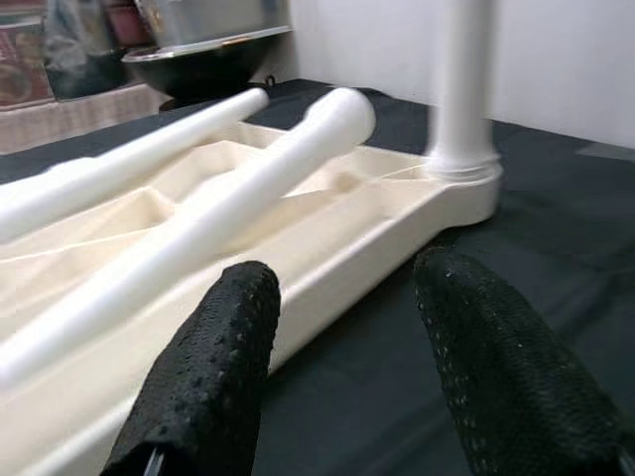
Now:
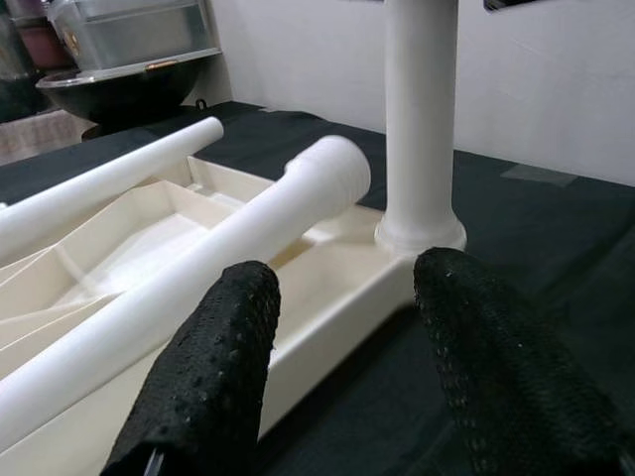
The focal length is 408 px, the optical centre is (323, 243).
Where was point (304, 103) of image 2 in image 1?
[370, 80]
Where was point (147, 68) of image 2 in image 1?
[222, 44]
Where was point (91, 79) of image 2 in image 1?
[170, 54]
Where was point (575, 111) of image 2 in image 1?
out of view
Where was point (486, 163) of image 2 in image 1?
[561, 141]
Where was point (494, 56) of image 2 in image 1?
[580, 27]
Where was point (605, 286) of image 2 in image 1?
out of view
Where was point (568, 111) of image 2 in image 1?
out of view
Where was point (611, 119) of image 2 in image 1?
out of view
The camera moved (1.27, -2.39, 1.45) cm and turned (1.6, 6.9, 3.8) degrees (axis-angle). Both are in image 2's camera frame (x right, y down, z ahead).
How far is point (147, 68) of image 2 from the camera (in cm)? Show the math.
Same point in image 1: (222, 44)
Lens distortion: small
Without the rotation = (222, 44) rotated by (-1.6, -6.9, -3.8) degrees = (157, 59)
Shift in x = 157 - 147 = 10 px
Pixels from centre = 157 - 323 = -166 px
Depth = (focal length · move right - pixels from centre · move ahead) / shift = (408 · 1.27 - (-166) · 1.45) / 10 = (518.16 - (-240.7)) / 10 = 758.86 / 10 = 75.9 cm
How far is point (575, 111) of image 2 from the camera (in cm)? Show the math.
Same point in image 1: out of view, so can't triangulate
Depth by eye ≈ 39.9 cm
